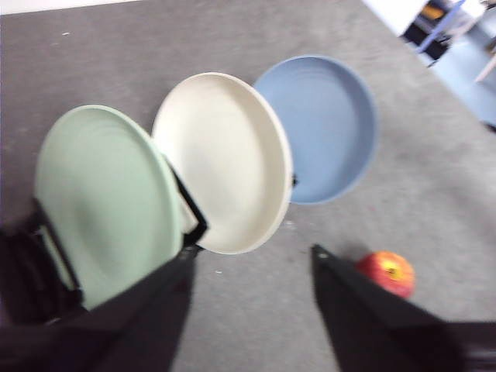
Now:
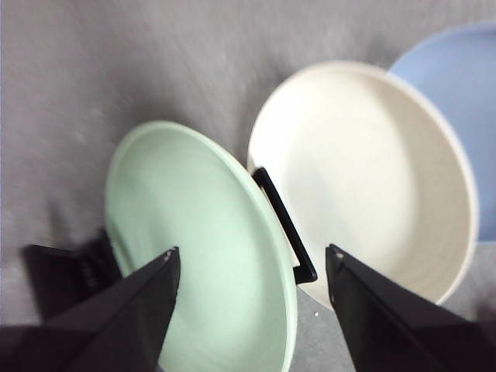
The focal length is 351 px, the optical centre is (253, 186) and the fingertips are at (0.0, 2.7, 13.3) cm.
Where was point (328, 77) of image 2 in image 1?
[200, 82]
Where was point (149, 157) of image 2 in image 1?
[70, 143]
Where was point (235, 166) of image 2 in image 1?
[140, 129]
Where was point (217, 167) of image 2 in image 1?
[124, 132]
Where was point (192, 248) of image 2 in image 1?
[108, 211]
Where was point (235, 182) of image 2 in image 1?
[140, 144]
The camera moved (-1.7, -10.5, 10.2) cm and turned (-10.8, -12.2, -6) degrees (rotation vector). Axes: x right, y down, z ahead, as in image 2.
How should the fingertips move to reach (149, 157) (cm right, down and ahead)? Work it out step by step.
Same point in image 1: (70, 143)
Lens distortion: small
With the camera's turn undone = (70, 143) rotated by (10.8, 12.2, 6) degrees = (159, 65)
Parallax in y = 65 − 157 = -92 px
Pixels from centre = 65 − 186 = -121 px
Depth = (focal length × move down − pixels from centre × move ahead) ÷ parallax = (351 × (-10.5) − (-121) × 10.2) ÷ (-92) = (-3685.5 − (-1234.2)) ÷ (-92) = -2451.3 ÷ (-92) = 26.6 cm
Right of the camera = (x − centre x) × depth ÷ focal length = (149 − 253) × 26.6 ÷ 351 = -7.9 cm
Down from the camera = (y − centre y) × depth ÷ focal length = (157 − 186) × 26.6 ÷ 351 = -2.2 cm
From the fingertips = (right, down, depth) − fingertips = (-7.9, -2.2, 26.6) − (0.0, 2.7, 13.3) = (-7.9, -4.9, 13.3) cm
Between the fingers? no
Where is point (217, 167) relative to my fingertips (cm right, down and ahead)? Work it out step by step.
Same point in image 1: (124, 132)
Lens distortion: small
With the camera's turn undone = (124, 132) rotated by (10.8, 12.2, 6) degrees = (209, 57)
Parallax in y = 57 − 167 = -110 px
Pixels from centre = 57 − 186 = -129 px
Depth = (focal length × move down − pixels from centre × move ahead) ÷ parallax = (351 × (-10.5) − (-129) × 10.2) ÷ (-110) = (-3685.5 − (-1315.8)) ÷ (-110) = -2369.7 ÷ (-110) = 21.5 cm
Right of the camera = (x − centre x) × depth ÷ focal length = (217 − 253) × 21.5 ÷ 351 = -2.2 cm
Down from the camera = (y − centre y) × depth ÷ focal length = (167 − 186) × 21.5 ÷ 351 = -1.2 cm
From the fingertips = (right, down, depth) − fingertips = (-2.2, -1.2, 21.5) − (0.0, 2.7, 13.3) = (-2.2, -3.9, 8.2) cm
Between the fingers? no
